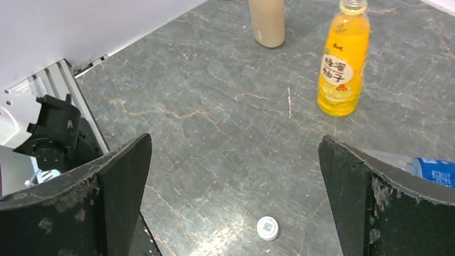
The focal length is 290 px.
### Counting sideways only, which of the white cap seen at (267, 227) or the yellow juice bottle seen at (340, 82) sits farther from the right side of the frame?
The white cap.

### Suppose the yellow juice bottle seen at (340, 82) slid a tiny bit left within the picture. Would its on-screen distance from the beige pump-top soap bottle seen at (267, 9) grow?
No.

### If fog creeps into the image from the bottom edge, which of the beige pump-top soap bottle seen at (267, 9) or the yellow juice bottle seen at (340, 82) is swallowed first?
The yellow juice bottle.

### With a dark bar growing down from the image's top, would the beige pump-top soap bottle seen at (267, 9) stay uncovered longer than the yellow juice bottle seen at (340, 82)?
No.

